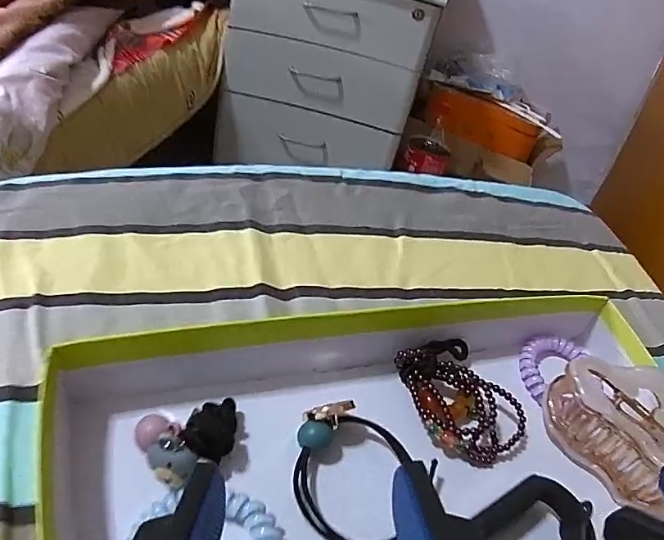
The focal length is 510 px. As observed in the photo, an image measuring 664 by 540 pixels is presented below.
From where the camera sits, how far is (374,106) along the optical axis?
94.5cm

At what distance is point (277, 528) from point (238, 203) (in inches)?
7.47

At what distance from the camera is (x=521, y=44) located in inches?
47.07

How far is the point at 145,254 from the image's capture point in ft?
0.793

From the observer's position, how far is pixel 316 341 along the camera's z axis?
0.195m

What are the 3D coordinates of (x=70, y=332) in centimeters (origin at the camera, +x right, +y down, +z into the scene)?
(-11.2, 2.4, 19.5)

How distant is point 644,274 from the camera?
0.357m

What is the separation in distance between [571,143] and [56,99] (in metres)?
1.298

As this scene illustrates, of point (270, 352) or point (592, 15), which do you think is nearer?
point (270, 352)

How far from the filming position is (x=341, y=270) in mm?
266

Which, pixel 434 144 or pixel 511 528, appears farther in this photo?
pixel 434 144

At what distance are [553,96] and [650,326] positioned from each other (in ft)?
3.789

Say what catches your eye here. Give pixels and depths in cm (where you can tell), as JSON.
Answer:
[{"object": "striped cloth", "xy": [183, 266], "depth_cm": 24.1}, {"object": "purple coil tie", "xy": [545, 348]}, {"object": "dark bead bracelet", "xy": [462, 406]}, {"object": "teal bead", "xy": [317, 435], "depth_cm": 17.2}]

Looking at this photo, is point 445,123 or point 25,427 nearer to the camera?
point 25,427

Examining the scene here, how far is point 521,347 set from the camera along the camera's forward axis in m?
0.248

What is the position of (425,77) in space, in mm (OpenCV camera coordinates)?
(231, -481, 1173)

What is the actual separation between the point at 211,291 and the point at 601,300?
20.7cm

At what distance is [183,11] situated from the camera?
889 mm
